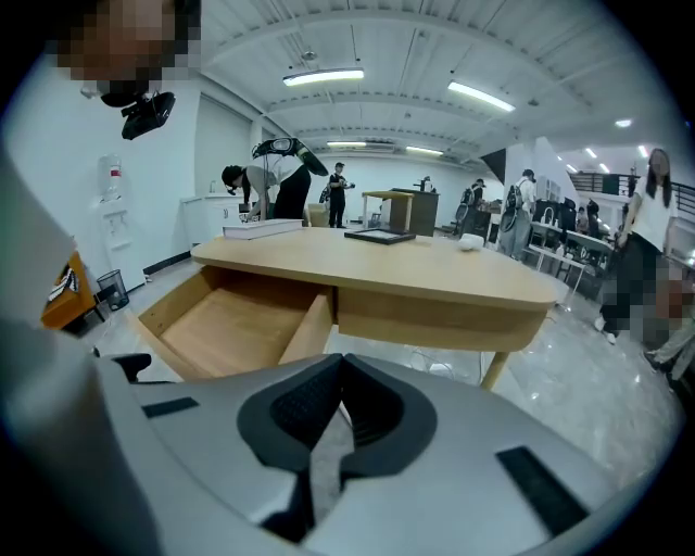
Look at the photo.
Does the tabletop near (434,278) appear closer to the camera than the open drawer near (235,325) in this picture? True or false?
true

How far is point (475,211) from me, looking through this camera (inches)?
143.9 in

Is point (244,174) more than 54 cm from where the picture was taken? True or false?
true

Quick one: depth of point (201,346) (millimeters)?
220 mm

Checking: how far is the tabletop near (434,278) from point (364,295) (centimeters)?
11.0 cm

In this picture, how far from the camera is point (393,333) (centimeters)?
26.5 cm

